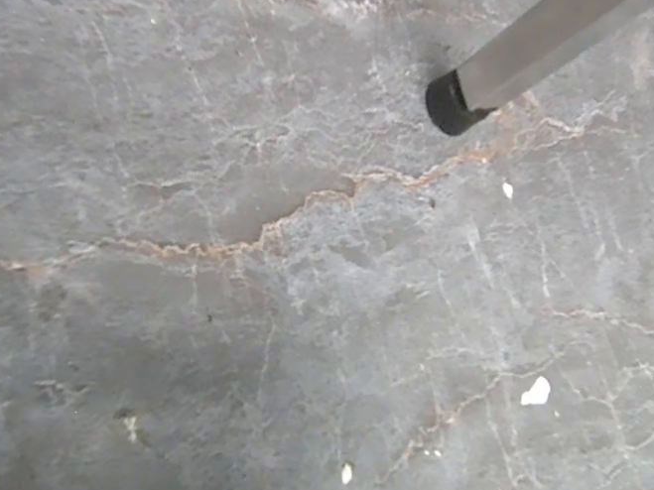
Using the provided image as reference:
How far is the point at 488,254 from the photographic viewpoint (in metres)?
0.187

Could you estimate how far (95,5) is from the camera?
142 millimetres

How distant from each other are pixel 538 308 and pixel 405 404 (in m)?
0.055

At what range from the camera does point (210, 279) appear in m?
0.142

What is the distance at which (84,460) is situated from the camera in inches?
4.77

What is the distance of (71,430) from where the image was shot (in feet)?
0.397

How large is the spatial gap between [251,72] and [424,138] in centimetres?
5.2

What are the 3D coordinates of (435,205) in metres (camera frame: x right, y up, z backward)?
(0.028, 0.010, -0.181)

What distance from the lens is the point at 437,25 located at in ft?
0.647

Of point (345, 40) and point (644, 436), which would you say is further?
point (644, 436)

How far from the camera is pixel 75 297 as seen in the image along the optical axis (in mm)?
126

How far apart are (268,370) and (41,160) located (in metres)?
0.062

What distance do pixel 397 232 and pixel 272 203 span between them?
0.118ft

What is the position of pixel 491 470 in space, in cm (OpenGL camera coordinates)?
(4.1, -5.3, -17.1)

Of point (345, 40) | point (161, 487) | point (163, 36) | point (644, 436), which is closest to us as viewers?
point (161, 487)

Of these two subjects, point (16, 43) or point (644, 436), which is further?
point (644, 436)

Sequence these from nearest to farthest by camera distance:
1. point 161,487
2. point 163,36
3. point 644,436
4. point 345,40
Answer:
point 161,487 → point 163,36 → point 345,40 → point 644,436

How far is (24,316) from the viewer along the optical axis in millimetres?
121

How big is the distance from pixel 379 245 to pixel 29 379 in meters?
0.086

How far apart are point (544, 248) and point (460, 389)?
0.053 meters

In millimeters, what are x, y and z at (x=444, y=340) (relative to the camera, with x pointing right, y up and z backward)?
(29, -23, -172)

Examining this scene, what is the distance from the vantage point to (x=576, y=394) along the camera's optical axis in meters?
0.193
